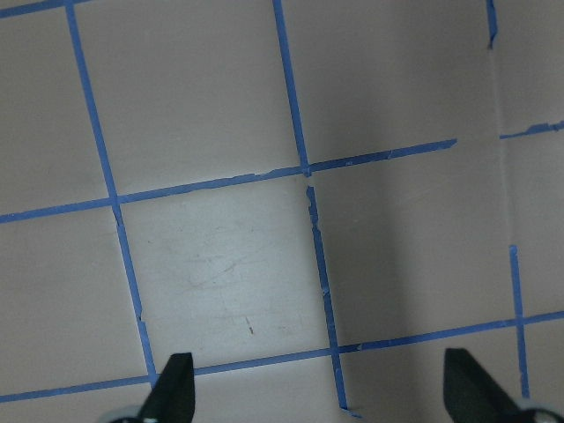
Report the depth value at point <133, 243>. Answer in centimeters. Roughly is fine. I'd say 51 centimetres.
Measure how far point <367, 408> and point <502, 24> are from each other. Answer in centimeters. Roughly is fine. It comes to 51 centimetres.
So how far away from us is point <502, 24> in this picture? Answer in centimeters. Roughly is fine. 47 centimetres from the camera.
i need the depth for point <202, 369>
Answer in centimeters. Roughly is fine. Estimated at 54 centimetres.
So is point <11, 308> further from the camera than 110 centimetres, would you say? Return a boolean. false
Less than 70 centimetres between the lens and point <330, 297>? Return a boolean. true
